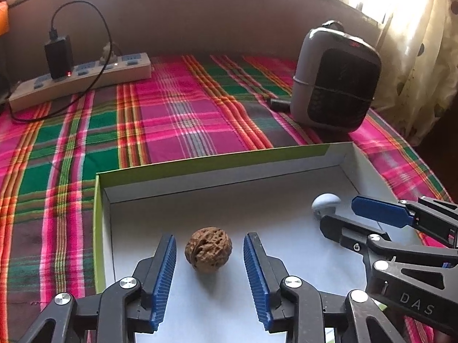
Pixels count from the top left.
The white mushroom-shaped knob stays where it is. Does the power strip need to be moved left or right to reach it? right
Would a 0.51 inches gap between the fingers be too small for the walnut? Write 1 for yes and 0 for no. 1
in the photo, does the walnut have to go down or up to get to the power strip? up
